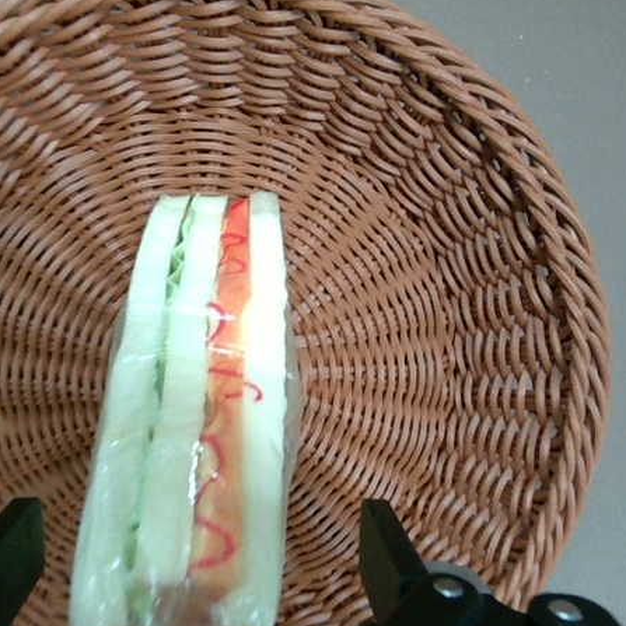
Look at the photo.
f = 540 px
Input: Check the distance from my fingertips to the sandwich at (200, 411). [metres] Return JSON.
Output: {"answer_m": 0.036}
